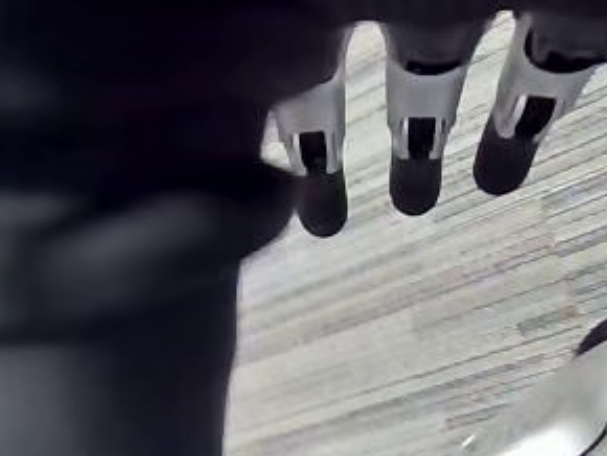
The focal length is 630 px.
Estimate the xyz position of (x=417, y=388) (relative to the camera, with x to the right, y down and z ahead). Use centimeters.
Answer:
(12.2, 16.8, 64.8)

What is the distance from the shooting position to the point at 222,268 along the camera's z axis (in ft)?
0.236

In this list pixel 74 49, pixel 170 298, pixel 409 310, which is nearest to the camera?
pixel 74 49

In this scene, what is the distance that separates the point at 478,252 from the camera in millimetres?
645

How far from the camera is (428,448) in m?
0.629

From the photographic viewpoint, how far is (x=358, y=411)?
676 mm

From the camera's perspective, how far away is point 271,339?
0.751 metres

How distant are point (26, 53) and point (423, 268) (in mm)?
645

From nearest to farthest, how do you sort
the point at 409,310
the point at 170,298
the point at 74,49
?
1. the point at 74,49
2. the point at 170,298
3. the point at 409,310

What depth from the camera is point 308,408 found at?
708 millimetres

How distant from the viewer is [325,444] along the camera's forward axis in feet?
2.263

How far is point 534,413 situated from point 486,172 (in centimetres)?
12.4

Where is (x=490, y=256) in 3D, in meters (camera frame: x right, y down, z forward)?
(0.190, 0.028, 0.637)

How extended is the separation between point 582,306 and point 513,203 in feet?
0.404

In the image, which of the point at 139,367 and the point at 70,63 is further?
the point at 139,367

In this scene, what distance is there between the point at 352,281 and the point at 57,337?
0.652 metres

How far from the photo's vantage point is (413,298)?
26.42 inches

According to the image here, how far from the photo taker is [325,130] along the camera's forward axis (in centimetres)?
15.8

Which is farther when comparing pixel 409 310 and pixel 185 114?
pixel 409 310

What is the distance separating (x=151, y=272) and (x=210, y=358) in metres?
0.018

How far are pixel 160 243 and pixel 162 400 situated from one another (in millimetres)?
21

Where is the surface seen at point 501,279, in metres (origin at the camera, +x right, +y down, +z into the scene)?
(0.199, 0.051, 0.628)
